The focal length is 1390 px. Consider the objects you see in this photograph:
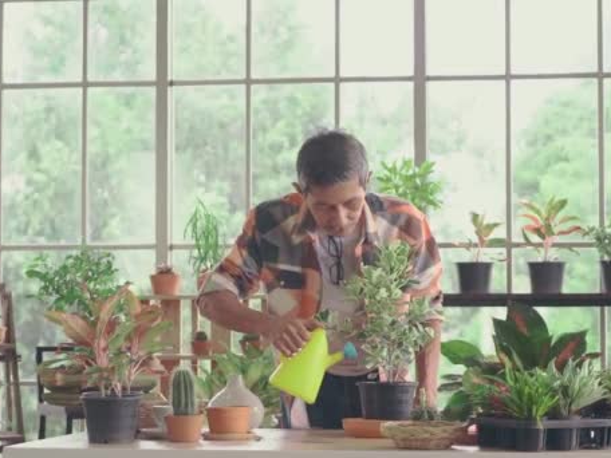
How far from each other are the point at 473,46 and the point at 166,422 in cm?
461

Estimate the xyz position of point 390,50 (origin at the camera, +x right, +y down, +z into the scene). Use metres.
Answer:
(0.45, -0.94, 7.29)

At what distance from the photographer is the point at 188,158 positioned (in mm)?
7513

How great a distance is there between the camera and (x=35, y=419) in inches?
298

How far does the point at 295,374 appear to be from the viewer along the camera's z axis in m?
3.03

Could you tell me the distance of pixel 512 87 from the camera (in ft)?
23.4

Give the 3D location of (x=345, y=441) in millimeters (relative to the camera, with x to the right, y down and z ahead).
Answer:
(84, 450, 2946)

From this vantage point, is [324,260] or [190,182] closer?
[324,260]

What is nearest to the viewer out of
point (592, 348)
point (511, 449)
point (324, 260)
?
point (511, 449)

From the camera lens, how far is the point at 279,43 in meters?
7.40

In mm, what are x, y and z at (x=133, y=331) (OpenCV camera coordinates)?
(-369, 220, 2996)

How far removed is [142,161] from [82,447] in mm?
4806

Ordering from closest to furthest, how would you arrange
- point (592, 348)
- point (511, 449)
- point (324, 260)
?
point (511, 449) < point (324, 260) < point (592, 348)

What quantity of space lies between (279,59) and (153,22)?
0.73 m

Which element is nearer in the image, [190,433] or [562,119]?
[190,433]

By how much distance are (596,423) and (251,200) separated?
479 centimetres

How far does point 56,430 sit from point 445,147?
2569 millimetres

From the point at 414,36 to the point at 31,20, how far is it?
2.13m

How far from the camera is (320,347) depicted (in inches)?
120

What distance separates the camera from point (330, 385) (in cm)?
347

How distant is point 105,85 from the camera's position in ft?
24.8

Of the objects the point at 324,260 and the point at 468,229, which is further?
the point at 468,229

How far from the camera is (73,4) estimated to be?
7.66 meters
